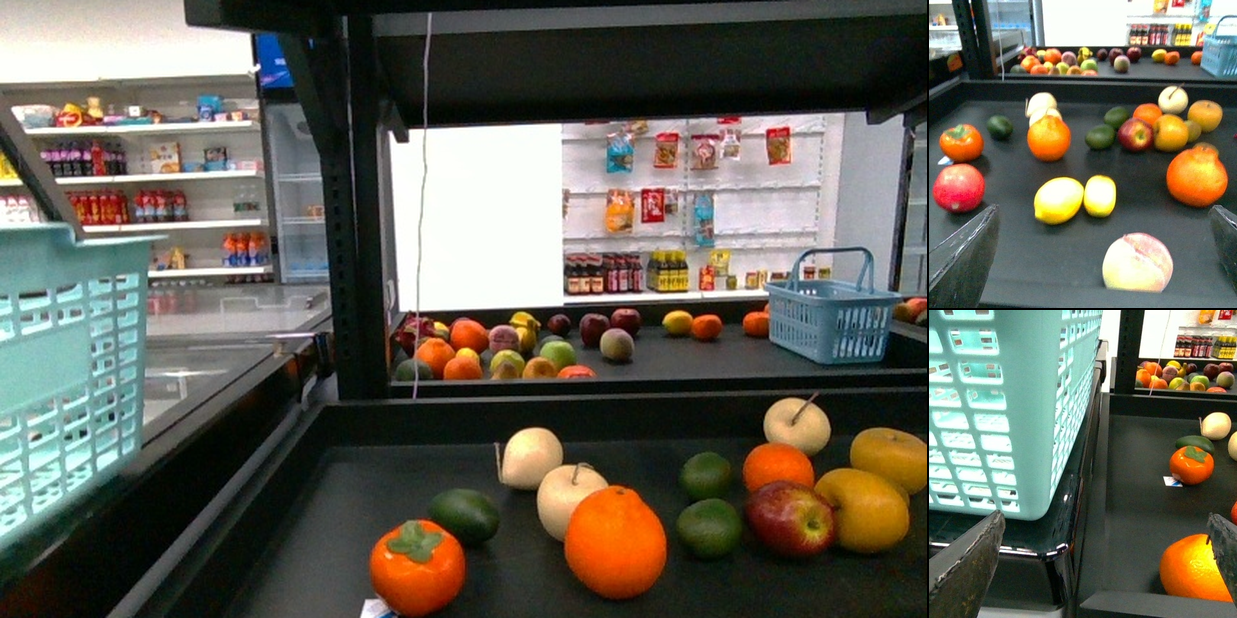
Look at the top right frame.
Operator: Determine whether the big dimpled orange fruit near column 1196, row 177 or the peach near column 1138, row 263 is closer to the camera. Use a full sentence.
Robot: Of the big dimpled orange fruit near column 1196, row 177 and the peach near column 1138, row 263, the camera is closer to the peach.
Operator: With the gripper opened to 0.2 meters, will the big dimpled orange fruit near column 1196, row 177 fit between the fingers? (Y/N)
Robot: Y.
